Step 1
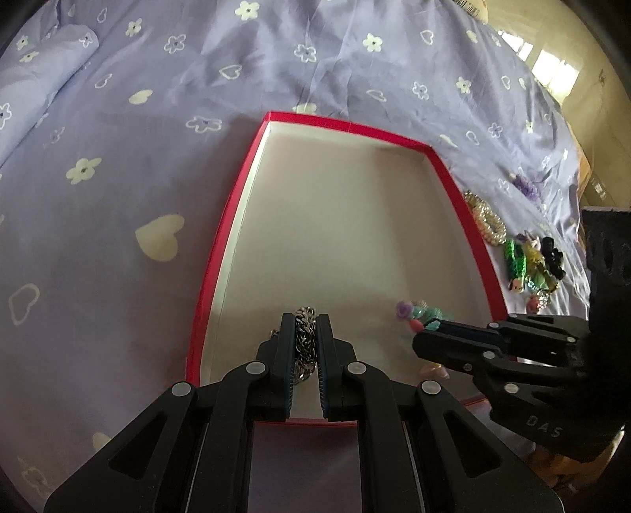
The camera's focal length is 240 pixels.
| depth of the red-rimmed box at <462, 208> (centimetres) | 20.3 |
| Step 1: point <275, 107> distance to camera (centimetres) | 28.1 |
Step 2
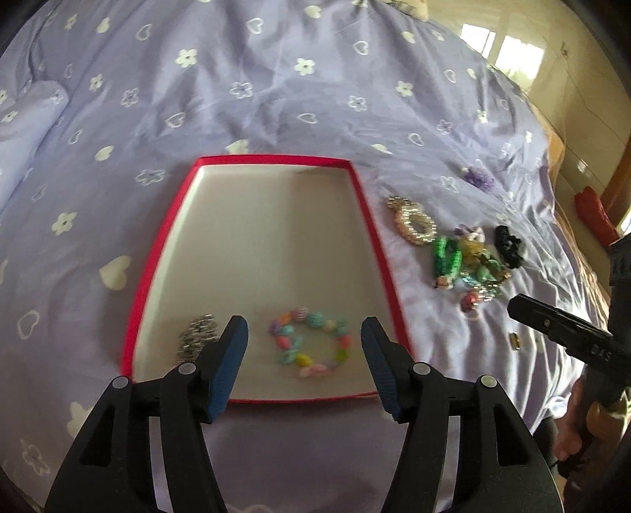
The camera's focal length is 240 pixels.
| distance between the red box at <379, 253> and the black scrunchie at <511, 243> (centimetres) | 27.9 |
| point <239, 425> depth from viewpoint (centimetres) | 12.4 |
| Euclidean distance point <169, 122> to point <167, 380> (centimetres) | 43.8 |
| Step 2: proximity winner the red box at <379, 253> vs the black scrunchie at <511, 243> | red box |
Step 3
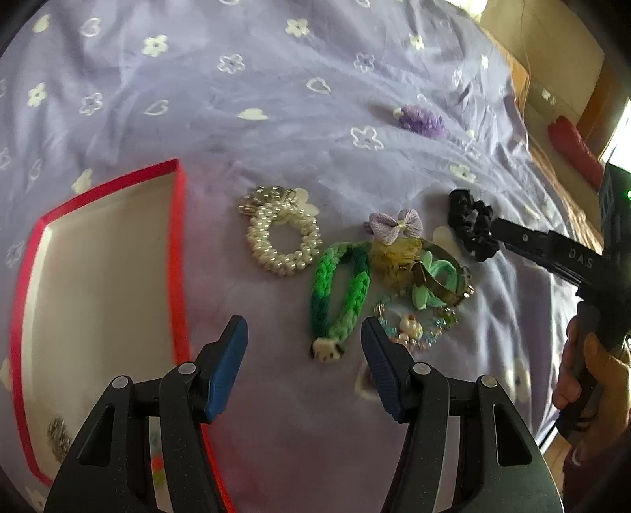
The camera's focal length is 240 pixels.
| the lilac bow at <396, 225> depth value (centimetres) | 17.2 |
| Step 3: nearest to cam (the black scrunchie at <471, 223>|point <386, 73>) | black scrunchie at <471, 223> |
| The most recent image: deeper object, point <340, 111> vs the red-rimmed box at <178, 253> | point <340, 111> |
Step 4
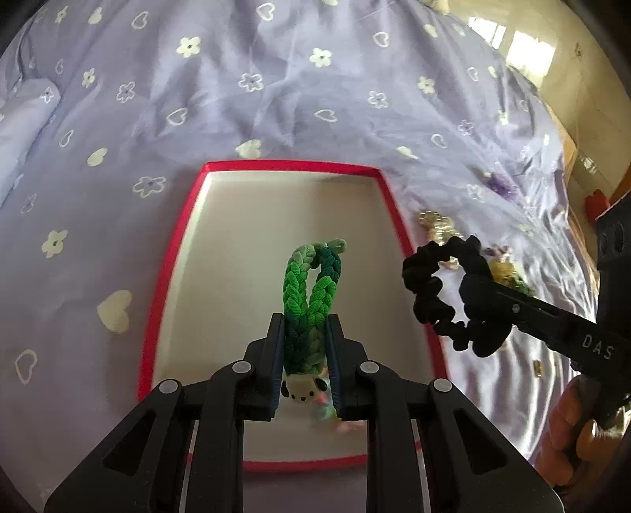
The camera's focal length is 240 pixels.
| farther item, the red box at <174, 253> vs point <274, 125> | point <274, 125> |
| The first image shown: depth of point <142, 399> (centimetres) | 9.3 |
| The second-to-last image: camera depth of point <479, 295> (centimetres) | 17.6 |
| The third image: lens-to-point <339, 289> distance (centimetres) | 16.8 |
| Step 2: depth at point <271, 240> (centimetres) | 24.7 |
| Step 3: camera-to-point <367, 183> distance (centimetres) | 22.4 |
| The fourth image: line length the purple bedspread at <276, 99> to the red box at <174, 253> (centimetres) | 31.7 |
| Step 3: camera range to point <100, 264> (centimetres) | 16.1 |
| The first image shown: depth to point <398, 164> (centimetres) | 26.0 |
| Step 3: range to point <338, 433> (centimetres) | 11.8 |
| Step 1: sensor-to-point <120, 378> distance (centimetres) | 9.4 |
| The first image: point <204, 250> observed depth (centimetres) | 15.1 |
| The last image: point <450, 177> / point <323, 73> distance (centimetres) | 29.6 |
